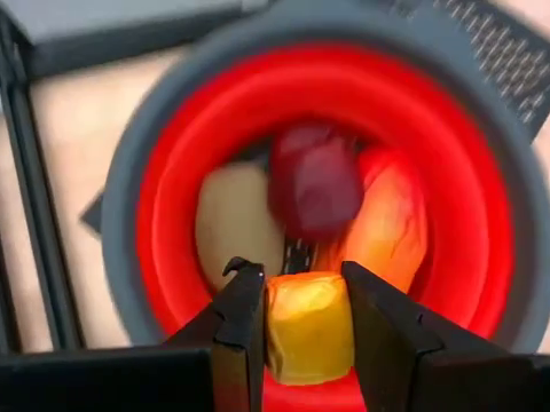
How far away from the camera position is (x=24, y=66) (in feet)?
1.187

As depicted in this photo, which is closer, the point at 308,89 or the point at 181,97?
the point at 181,97

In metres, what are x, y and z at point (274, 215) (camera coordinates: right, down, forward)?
(0.000, 0.005, 0.187)

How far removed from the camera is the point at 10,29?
0.370 metres

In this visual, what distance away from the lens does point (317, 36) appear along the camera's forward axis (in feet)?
0.605

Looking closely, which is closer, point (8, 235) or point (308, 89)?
point (308, 89)

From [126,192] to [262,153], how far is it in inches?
3.81

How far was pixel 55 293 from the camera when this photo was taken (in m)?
0.334

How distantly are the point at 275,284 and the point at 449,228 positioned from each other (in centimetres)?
15.3

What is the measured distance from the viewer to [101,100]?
0.390m

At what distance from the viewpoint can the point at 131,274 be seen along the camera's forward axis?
0.152 m

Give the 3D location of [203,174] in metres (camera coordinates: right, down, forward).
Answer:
(-0.039, -0.017, 0.204)

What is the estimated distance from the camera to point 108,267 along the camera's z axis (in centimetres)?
14.8

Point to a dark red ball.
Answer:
(314, 183)

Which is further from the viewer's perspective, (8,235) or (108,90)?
(108,90)

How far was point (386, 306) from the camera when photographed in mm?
75

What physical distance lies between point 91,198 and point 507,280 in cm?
35.6

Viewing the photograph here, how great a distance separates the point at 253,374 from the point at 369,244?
13.4 cm
